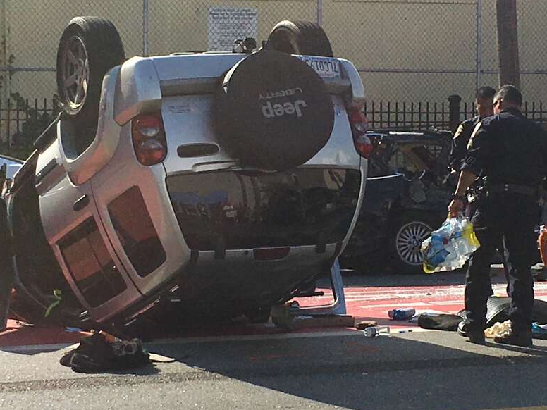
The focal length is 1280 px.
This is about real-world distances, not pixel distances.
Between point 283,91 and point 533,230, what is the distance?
2.25 m

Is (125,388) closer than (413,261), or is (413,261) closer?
(125,388)

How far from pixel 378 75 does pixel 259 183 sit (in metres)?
19.5

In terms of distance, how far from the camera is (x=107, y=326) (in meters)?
8.51

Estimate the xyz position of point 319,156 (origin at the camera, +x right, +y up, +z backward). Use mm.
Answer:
(294, 308, -8114)

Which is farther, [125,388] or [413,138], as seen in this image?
[413,138]

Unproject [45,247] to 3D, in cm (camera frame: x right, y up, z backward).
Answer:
(-163, -30, -920)

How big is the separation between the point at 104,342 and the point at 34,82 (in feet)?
58.6

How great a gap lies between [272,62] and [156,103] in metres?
0.78

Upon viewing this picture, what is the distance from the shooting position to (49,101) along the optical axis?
24461 millimetres

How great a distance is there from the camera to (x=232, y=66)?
7.85 meters

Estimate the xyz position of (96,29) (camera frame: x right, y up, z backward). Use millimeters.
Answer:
(-1138, 1134, -8220)

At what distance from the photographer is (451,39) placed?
1087 inches

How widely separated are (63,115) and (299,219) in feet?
5.65

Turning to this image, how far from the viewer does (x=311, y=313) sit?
965cm

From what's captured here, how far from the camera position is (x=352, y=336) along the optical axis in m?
9.19

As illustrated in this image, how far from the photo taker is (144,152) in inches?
299

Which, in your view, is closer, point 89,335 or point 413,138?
point 89,335

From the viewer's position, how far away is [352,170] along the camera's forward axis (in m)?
8.35

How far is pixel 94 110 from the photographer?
819cm

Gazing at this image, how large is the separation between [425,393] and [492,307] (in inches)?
88.9

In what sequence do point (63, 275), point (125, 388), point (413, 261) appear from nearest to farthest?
point (125, 388) → point (63, 275) → point (413, 261)

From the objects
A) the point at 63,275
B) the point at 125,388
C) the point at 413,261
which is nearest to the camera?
the point at 125,388
